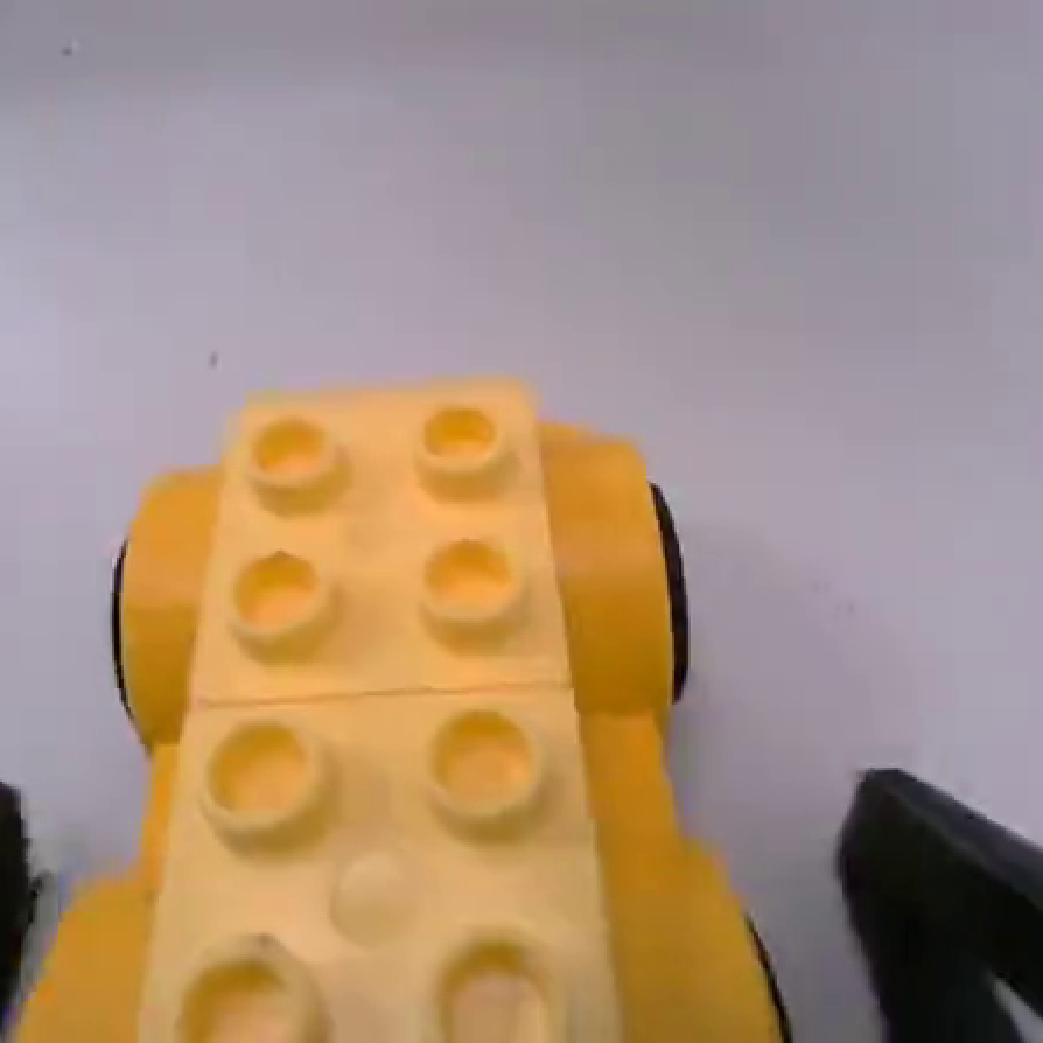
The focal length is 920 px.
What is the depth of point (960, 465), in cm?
13.6
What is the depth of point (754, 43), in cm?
22.5
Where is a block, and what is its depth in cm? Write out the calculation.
Position in the image: (381, 873)
Endpoints: (166, 864), (596, 864)
Size in the image = 596 − 166 = 430 px
True size ≈ 3.1 cm
Distance from the camera = focal length × true size / size in the image = 920 × 3.1 / 430 = 6.6 cm
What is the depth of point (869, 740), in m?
0.11
